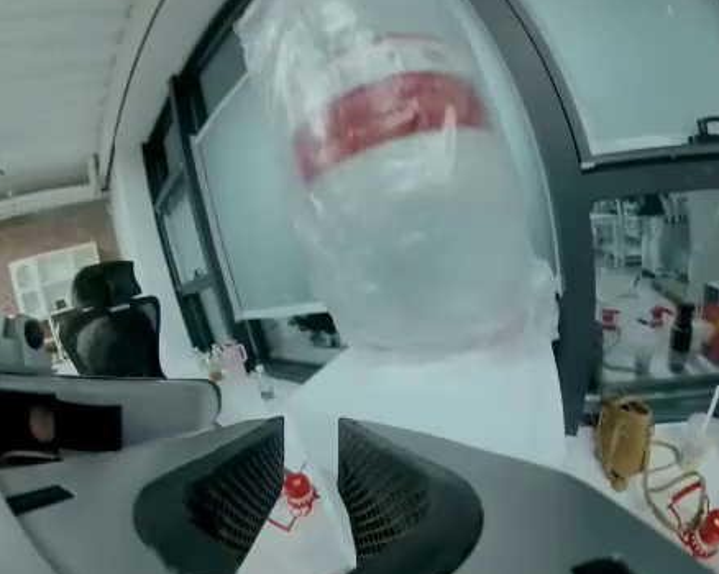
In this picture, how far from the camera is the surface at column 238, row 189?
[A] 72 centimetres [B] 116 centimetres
B
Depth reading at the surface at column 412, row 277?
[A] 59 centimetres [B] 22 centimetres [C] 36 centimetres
B
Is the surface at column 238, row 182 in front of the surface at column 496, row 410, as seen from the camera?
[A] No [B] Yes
A
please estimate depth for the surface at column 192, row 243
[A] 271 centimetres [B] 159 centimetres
B
